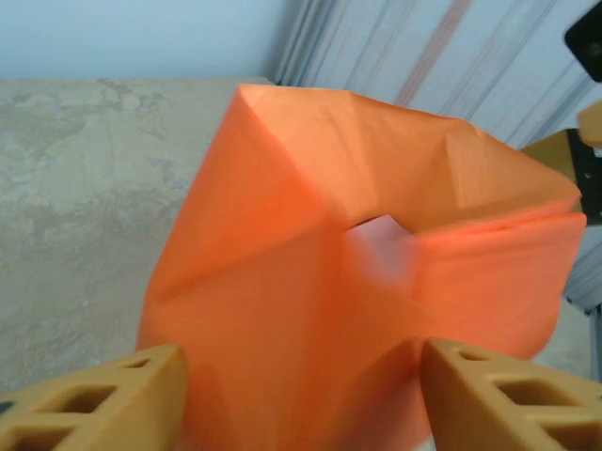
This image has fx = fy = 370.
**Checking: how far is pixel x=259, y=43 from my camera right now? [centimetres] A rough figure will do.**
About 77 centimetres.

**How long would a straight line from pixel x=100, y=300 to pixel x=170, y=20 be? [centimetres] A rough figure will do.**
Roughly 50 centimetres in a straight line.

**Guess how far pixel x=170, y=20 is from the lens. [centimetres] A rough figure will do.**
It's roughly 59 centimetres from the lens.

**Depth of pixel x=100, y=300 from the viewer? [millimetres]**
Looks like 266 millimetres.

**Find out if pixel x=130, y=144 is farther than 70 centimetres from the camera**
No

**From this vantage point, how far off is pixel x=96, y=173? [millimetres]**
Close to 360 millimetres.

